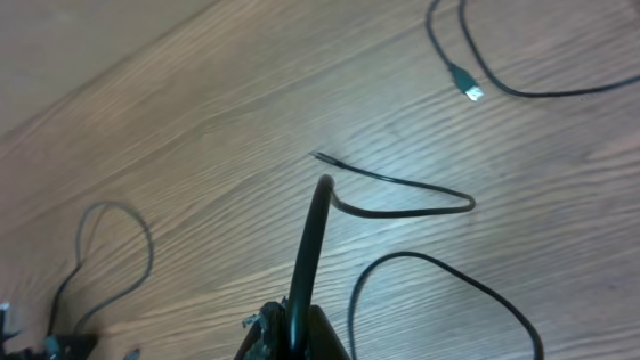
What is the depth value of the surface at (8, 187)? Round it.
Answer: Its depth is about 0.61 m.
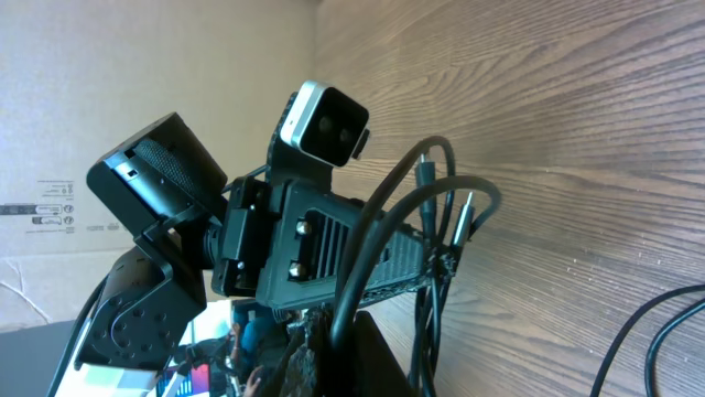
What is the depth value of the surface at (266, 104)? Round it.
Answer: Its depth is about 0.89 m.
